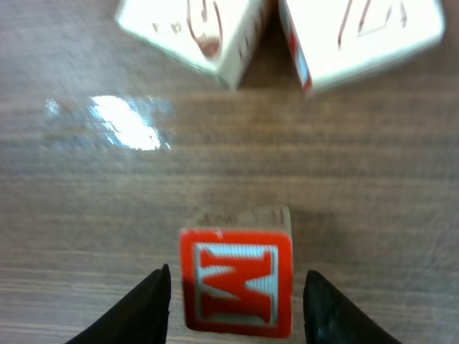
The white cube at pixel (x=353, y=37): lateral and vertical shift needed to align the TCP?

Right 2.7 centimeters, up 7.0 centimeters.

